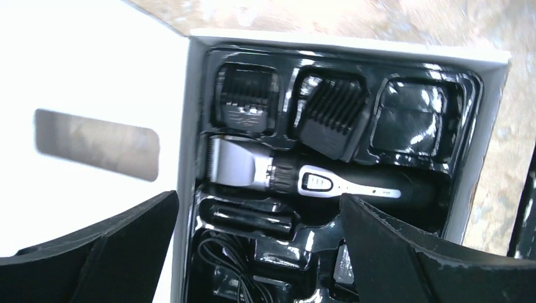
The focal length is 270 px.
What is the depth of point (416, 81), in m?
0.184
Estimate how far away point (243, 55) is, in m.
0.195
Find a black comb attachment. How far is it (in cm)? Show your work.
Location: (246, 96)
Endpoints: (242, 130), (251, 65)
Size in pixels = √((251 − 242)² + (130 − 65)²) = 66 px
Actual size ≈ 5.0 cm
Distance = focal length × actual size ÷ size in pixels = 270 × 5.0 ÷ 66 = 20.5 cm
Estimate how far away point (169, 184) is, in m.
0.217
